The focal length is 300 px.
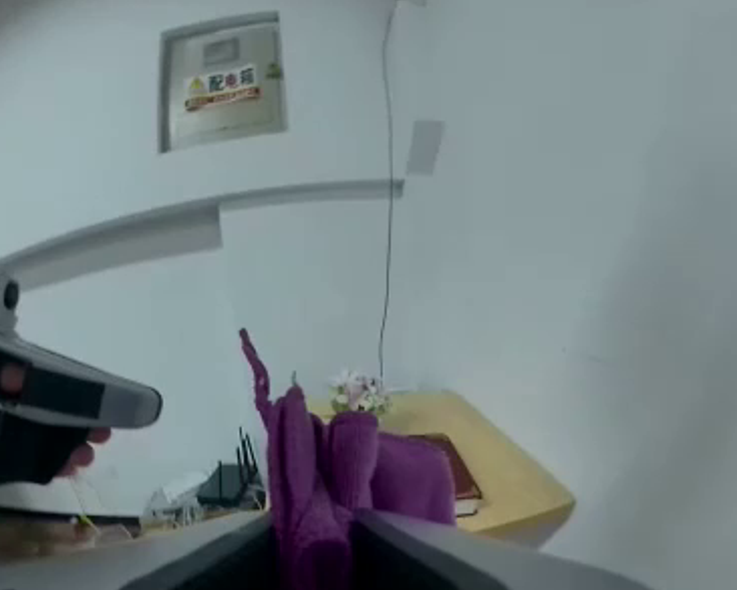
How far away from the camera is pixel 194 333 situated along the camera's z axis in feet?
3.624

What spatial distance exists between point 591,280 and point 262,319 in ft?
3.162

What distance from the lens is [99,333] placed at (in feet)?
3.344

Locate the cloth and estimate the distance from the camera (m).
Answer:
(317, 514), 0.079 m

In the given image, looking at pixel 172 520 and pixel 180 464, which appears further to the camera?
pixel 180 464

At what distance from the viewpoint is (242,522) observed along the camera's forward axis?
0.248 ft

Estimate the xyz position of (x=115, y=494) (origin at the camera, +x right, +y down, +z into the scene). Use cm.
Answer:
(-131.4, 100.5, 102.7)

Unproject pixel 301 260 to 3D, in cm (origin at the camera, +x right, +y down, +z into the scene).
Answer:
(-23.6, -12.6, 107.6)

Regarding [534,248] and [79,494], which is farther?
[79,494]

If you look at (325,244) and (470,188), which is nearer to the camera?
(470,188)

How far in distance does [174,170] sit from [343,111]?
610mm

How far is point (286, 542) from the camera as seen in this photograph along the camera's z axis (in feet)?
0.236

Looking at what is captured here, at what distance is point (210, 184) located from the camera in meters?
0.946

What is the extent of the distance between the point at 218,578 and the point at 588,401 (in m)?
0.662

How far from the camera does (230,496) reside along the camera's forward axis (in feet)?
3.037

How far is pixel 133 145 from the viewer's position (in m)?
0.883

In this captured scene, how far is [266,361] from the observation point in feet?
3.489

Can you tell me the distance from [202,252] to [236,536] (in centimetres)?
122.6
